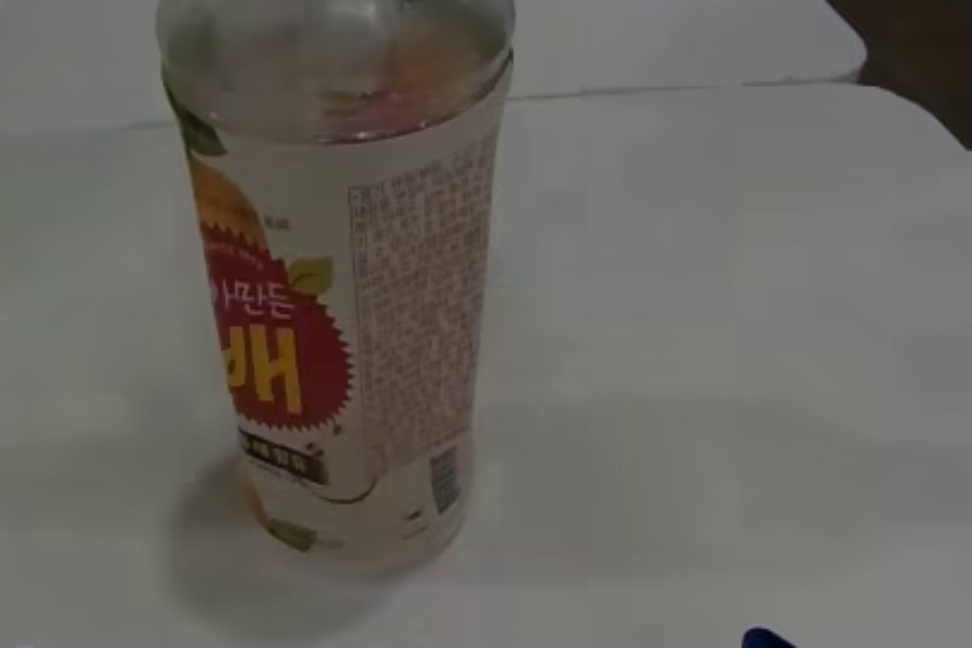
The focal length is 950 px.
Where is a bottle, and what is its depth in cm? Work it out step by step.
Pixel: (339, 106)
Edges: (169, 97), (505, 97)
Size in pixels = 505 - 169 = 336 px
True size: about 6.1 cm
Distance from the camera = focal length * true size / size in pixels = 950 * 6.1 / 336 = 17.2 cm
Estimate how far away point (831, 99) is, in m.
0.43
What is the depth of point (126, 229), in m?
0.36
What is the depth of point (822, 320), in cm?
32.9
